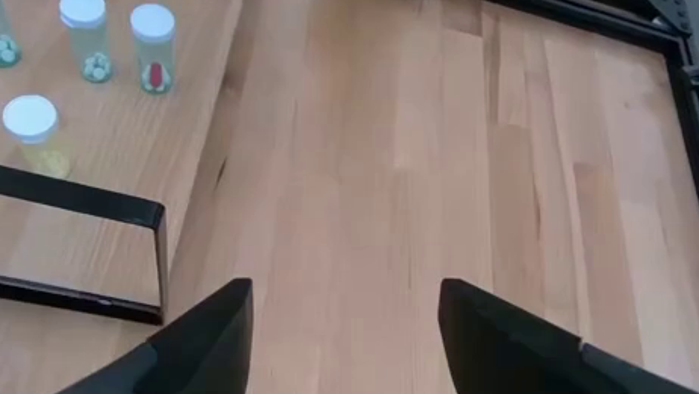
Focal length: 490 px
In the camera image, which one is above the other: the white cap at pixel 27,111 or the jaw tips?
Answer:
the white cap at pixel 27,111
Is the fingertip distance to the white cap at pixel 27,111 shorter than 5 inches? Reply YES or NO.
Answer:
NO
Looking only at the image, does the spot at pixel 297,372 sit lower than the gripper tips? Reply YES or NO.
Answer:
YES
